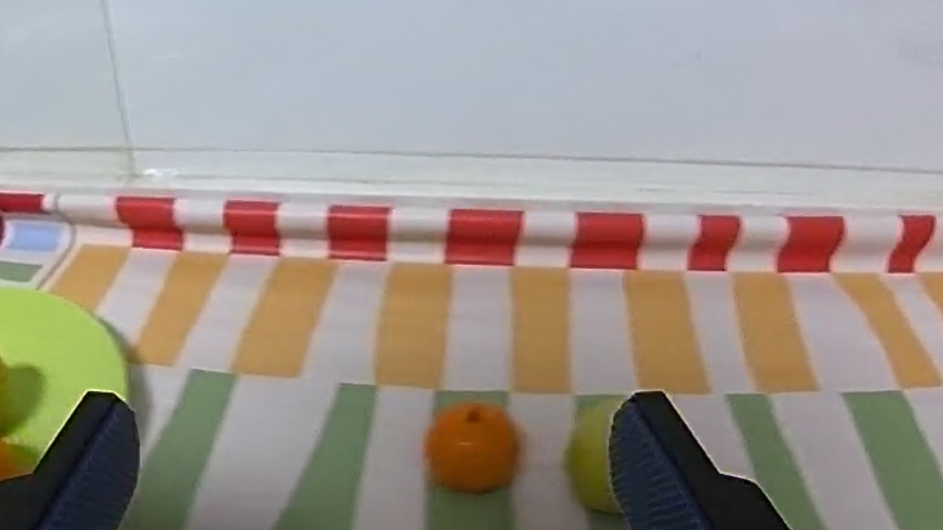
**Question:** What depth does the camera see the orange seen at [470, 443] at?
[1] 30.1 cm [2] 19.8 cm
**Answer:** [1] 30.1 cm

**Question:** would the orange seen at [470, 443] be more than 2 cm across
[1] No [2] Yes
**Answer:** [2] Yes

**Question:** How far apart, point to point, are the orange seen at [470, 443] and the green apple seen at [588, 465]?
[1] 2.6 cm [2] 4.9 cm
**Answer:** [2] 4.9 cm

